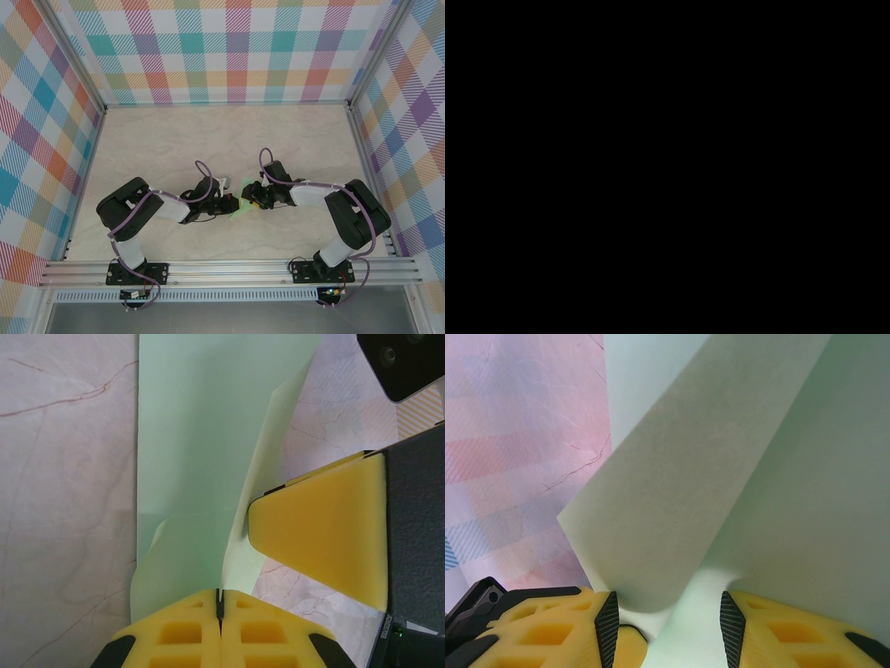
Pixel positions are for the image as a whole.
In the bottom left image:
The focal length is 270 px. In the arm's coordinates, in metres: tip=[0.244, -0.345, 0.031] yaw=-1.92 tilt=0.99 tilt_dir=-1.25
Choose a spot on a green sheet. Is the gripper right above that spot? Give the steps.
Green sheet: pixel (195, 438)
Going straight down, the gripper lands at: (193, 598)
Offset right in the image ≈ 0.000 m
Offset up in the image ≈ 0.061 m
Image right, in the arm's axes = (cos(yaw), sin(yaw)) = (cos(-1.92), sin(-1.92)) = (-0.342, -0.940)
Image up, in the arm's axes = (-sin(yaw), cos(yaw)) = (0.940, -0.342)
Move = offset right * image right + offset up * image up = 0.000 * (-0.342, -0.940) + 0.061 * (0.940, -0.342) = (0.057, -0.021) m
Target = tip + move = (0.244, -0.345) + (0.057, -0.021) = (0.301, -0.366) m
Distance to move = sqrt(0.057^2 + (-0.021)^2) = 0.061 m
Lined up (within 0.02 m)? 0.061 >= 0.02, so no
